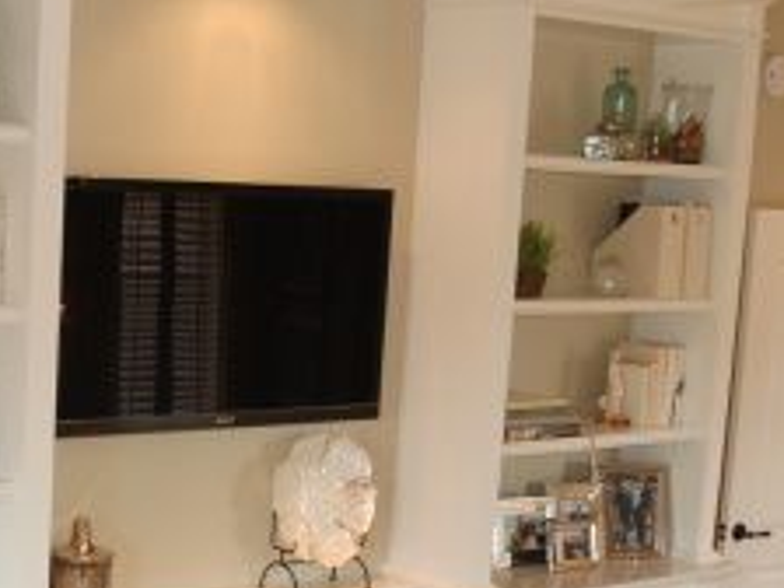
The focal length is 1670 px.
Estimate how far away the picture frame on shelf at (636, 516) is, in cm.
516.8
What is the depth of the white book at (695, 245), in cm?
502.0
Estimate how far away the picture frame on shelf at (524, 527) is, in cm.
487.5
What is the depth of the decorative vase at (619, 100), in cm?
482.0
